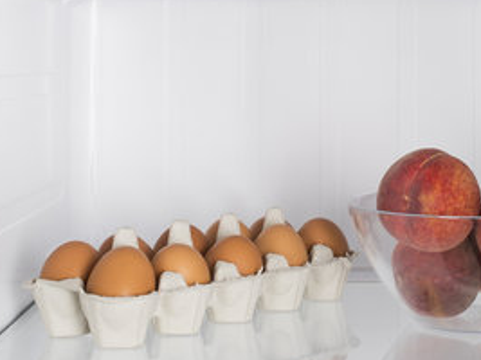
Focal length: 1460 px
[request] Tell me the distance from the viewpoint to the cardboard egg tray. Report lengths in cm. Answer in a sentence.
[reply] The camera is separated from the cardboard egg tray by 109.8 cm.
